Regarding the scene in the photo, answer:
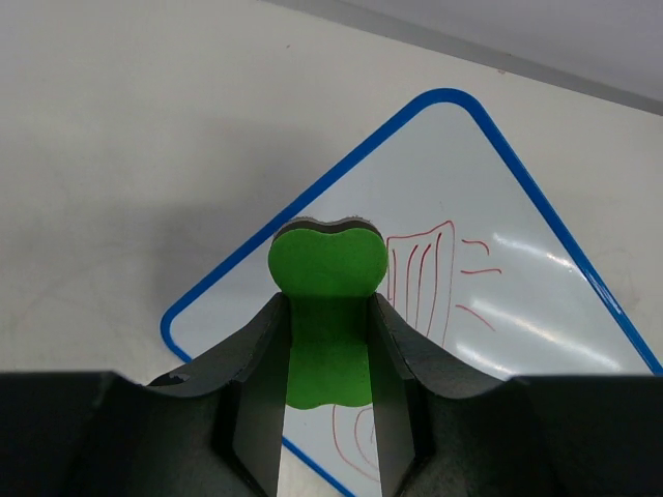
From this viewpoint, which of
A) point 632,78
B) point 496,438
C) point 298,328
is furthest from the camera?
point 632,78

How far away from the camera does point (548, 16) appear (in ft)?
1.175

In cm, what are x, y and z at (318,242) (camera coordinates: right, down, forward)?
(-0.5, -0.4, 12.6)

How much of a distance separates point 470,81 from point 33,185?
0.370 meters

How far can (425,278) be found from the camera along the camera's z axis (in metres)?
0.208

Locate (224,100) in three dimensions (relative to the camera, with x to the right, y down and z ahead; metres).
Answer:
(-0.076, -0.107, 0.281)

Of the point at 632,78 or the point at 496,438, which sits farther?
the point at 632,78

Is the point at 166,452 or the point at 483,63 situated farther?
the point at 483,63

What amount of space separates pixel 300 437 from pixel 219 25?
0.930ft

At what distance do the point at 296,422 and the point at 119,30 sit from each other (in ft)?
0.887

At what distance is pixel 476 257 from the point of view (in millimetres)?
203

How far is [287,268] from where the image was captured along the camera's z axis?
0.418ft

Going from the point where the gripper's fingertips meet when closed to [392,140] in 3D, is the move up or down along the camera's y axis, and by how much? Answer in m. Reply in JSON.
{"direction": "up", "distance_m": 0.071}

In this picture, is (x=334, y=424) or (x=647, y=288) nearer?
(x=334, y=424)

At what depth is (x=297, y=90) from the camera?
1.007ft

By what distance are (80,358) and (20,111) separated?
14.6 centimetres

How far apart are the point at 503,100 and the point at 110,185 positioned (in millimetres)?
370

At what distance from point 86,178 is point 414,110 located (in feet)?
0.638

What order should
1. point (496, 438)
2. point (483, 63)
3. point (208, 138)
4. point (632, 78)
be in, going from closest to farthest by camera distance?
point (496, 438)
point (208, 138)
point (483, 63)
point (632, 78)

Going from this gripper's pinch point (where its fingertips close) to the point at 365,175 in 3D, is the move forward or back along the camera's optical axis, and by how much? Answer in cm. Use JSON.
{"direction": "forward", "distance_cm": 4.5}

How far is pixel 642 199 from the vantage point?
511 millimetres

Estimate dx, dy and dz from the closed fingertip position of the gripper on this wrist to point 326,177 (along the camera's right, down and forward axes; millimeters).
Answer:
(-2, -54, 46)

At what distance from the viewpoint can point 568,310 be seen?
212 mm

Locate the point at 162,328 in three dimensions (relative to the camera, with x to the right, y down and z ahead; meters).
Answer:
(-0.102, 0.044, 0.241)

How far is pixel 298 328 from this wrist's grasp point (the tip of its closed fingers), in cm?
1.9

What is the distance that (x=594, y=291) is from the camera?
0.682 feet

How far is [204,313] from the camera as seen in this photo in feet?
0.733
